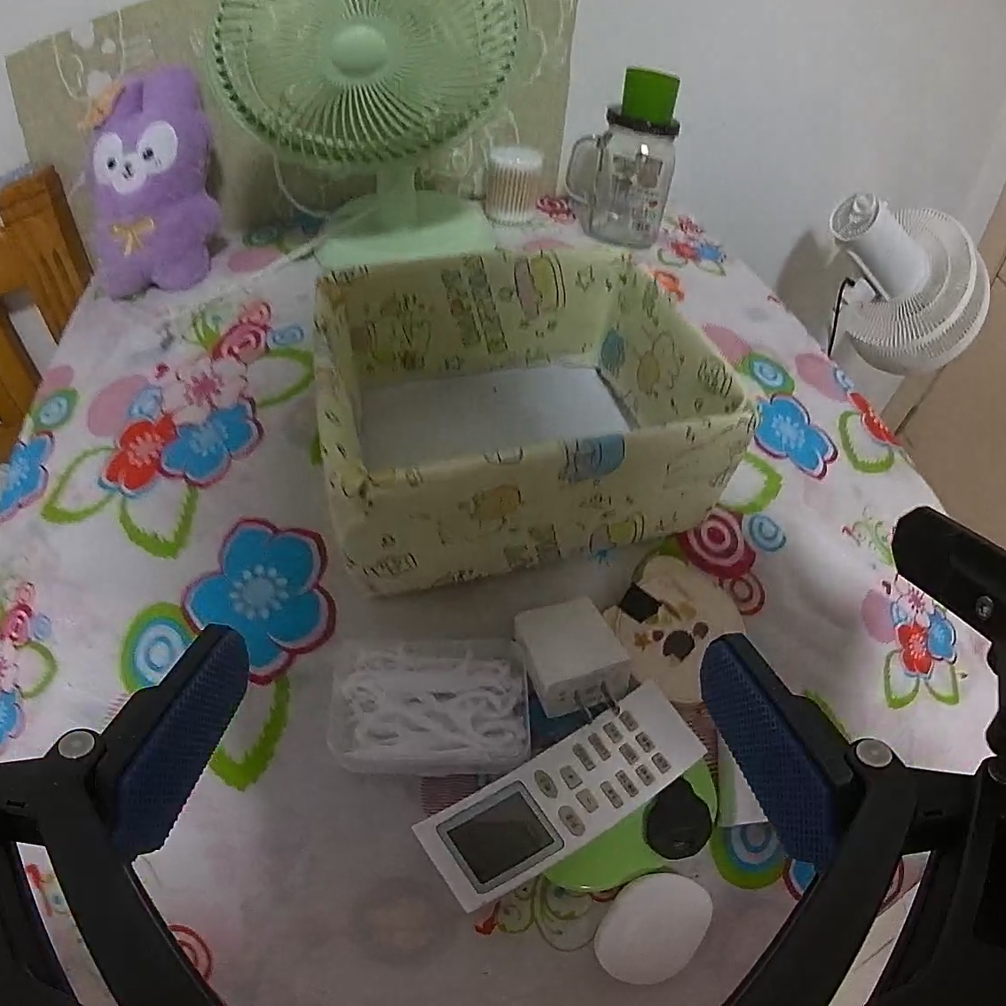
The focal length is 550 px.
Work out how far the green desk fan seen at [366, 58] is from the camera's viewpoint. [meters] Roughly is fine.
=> 0.26 m
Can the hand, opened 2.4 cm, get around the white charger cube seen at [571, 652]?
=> No
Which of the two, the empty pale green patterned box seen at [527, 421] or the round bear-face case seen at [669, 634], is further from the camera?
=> The empty pale green patterned box
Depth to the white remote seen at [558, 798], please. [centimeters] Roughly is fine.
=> 19 cm
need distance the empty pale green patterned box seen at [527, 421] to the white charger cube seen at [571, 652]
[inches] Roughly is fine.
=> 6 in
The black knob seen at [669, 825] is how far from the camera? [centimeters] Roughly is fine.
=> 20 cm
